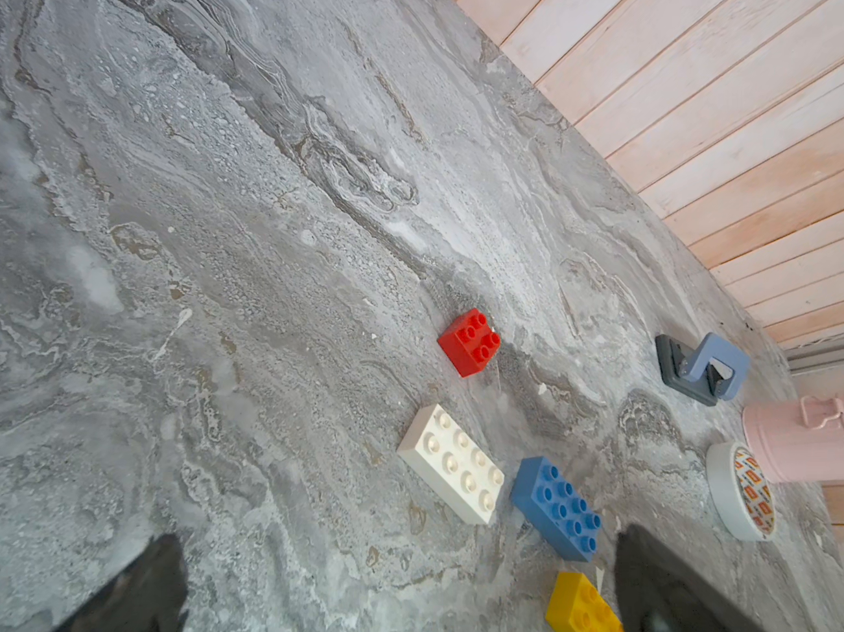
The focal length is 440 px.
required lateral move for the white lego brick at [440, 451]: Right.
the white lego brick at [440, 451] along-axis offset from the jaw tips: 12.5 cm.
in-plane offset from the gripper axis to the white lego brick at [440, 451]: Right 2.3 cm / down 9.8 cm.
